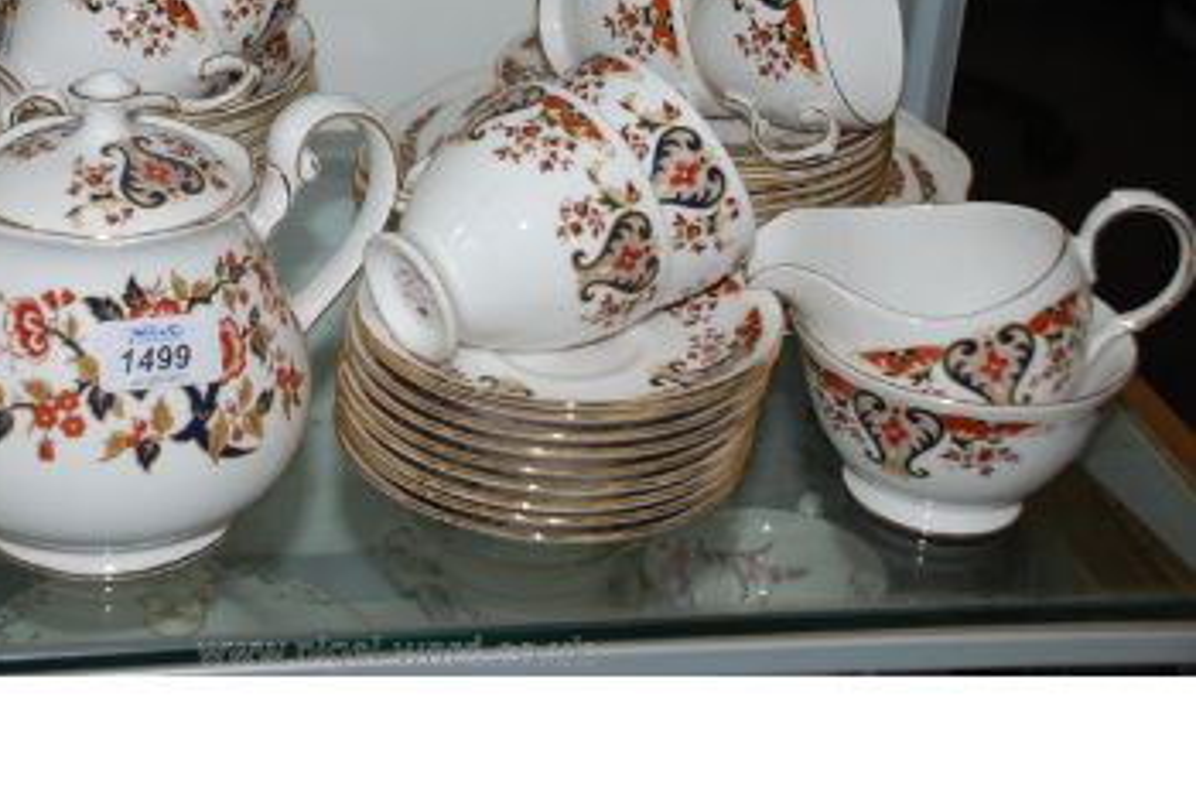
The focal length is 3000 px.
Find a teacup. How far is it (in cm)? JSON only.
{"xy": [562, 216], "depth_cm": 99.4}
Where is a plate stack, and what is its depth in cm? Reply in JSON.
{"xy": [565, 421], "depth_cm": 99.4}
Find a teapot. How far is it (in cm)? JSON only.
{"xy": [100, 333], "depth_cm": 93.4}
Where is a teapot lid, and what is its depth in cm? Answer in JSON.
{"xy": [107, 169], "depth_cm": 94.9}
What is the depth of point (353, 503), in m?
1.035
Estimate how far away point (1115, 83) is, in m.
1.320
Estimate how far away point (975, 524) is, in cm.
103.7
